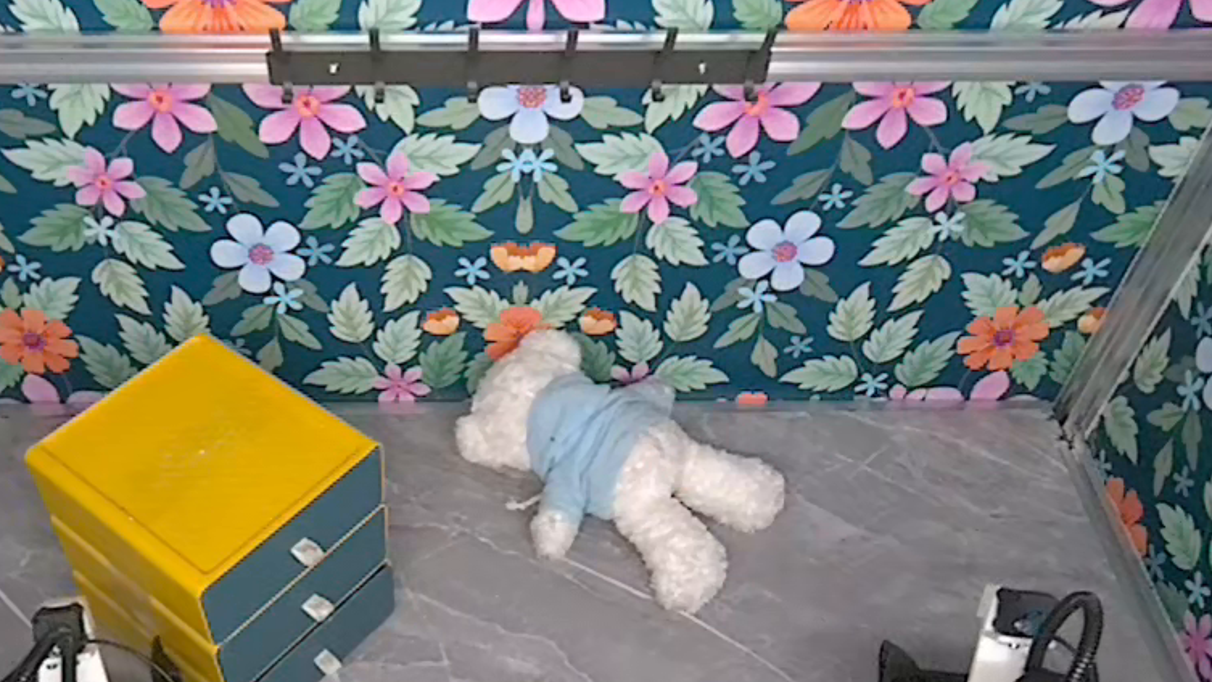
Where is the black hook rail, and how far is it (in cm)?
(375, 66), 93.6 cm
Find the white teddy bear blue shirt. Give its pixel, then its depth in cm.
(589, 447), 107.3 cm
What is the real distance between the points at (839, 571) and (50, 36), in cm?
82.3
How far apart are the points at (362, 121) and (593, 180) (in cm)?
21.1
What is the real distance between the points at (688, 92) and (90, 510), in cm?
59.7
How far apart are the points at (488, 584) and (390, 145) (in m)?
0.40
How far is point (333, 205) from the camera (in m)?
1.08
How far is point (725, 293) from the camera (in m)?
1.16
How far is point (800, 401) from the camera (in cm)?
125.0
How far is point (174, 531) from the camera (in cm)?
84.8
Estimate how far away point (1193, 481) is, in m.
1.09
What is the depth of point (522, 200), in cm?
107.7
